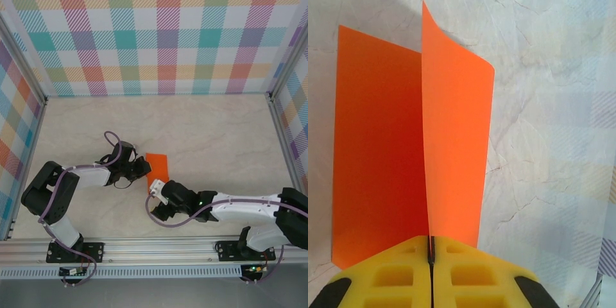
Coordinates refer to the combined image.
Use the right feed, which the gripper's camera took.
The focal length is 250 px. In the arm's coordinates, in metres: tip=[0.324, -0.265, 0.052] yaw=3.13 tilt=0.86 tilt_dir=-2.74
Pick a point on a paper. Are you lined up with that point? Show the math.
Paper: pixel (378, 141)
Going straight down, the gripper lands at: (379, 225)
Error right in the picture ≈ 0.001 m
Error up in the picture ≈ 0.039 m
Picture right, in the arm's axes = (cos(yaw), sin(yaw)) = (cos(3.13), sin(3.13)) = (-1.000, 0.012)
Picture up, in the arm's axes = (-sin(yaw), cos(yaw)) = (-0.012, -1.000)
Move = error right · picture right + error up · picture up = 0.001 · (-1.000, 0.012) + 0.039 · (-0.012, -1.000) = (-0.001, -0.039) m
Target = tip + move = (0.324, -0.265) + (-0.001, -0.039) = (0.323, -0.304) m
Length of the move = √((-0.001)² + (-0.039)²) = 0.039 m
Lined up (within 0.02 m)? 0.039 ≥ 0.02, so no
